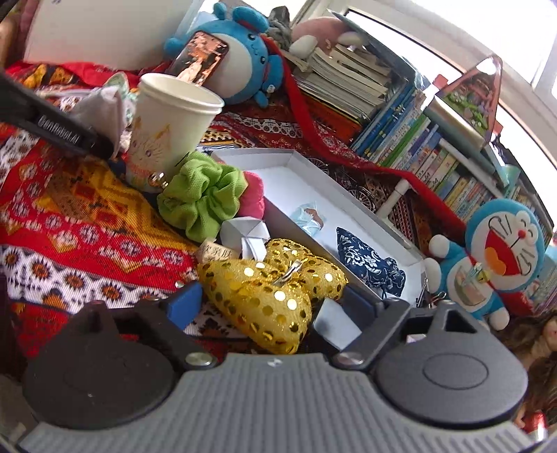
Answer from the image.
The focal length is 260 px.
Sweeping across the picture rightward, which of the gold sequinned pouch at (x=272, y=296) or the navy floral pouch at (x=366, y=261) gets touched first? Return JSON.
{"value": "the gold sequinned pouch"}
Laying a cloth over one half of the frame, left or right, which half leaves the navy floral pouch at (x=366, y=261) covered? Return JSON.
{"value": "right"}
Which is nearer to bumping into the top border of the picture: the gold sequinned pouch at (x=272, y=296) or the green scrunchie? Return JSON.
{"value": "the green scrunchie"}
